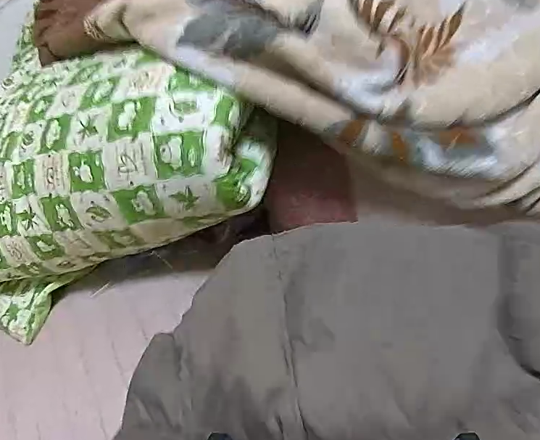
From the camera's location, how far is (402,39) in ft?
1.20

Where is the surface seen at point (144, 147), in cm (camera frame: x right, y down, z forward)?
(-10.3, -6.2, 35.5)

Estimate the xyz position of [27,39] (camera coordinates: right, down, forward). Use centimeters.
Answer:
(-40.2, -31.7, 62.0)

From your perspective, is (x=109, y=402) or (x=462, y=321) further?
(x=109, y=402)

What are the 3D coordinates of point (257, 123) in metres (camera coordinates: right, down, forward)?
(-0.013, -0.088, 0.400)

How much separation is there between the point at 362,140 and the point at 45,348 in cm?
38.9

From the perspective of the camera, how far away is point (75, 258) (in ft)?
1.47

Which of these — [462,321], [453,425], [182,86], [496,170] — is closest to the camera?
[453,425]

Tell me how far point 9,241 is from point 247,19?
328mm

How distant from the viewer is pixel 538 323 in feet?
0.49

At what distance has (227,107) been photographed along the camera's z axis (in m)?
0.36

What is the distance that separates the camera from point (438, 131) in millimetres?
350

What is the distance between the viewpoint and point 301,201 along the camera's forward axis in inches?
17.65

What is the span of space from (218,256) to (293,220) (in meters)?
0.09

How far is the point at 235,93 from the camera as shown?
368 mm

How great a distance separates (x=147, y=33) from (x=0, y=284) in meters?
0.37

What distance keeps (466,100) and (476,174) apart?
0.221ft

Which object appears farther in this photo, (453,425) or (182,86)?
(182,86)

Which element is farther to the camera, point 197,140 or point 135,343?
point 135,343

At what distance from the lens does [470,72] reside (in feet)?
1.19

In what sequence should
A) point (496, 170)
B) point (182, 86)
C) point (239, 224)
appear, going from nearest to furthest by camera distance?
point (496, 170)
point (182, 86)
point (239, 224)

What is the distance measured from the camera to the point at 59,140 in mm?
390

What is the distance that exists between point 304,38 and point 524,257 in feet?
0.88
